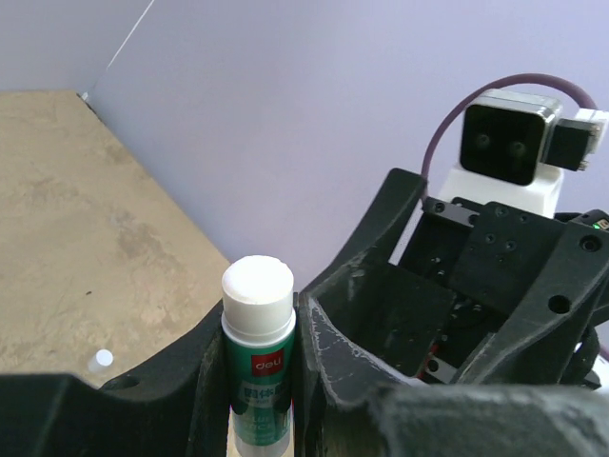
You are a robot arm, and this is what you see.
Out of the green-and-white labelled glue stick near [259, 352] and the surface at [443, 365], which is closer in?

I'd say the green-and-white labelled glue stick near [259, 352].

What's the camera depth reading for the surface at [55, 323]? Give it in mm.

Estimated at 444 mm.

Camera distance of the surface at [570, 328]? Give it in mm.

172 mm.

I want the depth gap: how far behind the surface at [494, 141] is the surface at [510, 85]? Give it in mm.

350 mm more distance.

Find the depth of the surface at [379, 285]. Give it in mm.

It's about 221 mm away.

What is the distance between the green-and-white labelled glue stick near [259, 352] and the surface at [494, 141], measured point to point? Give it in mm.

Roughly 179 mm in a straight line.

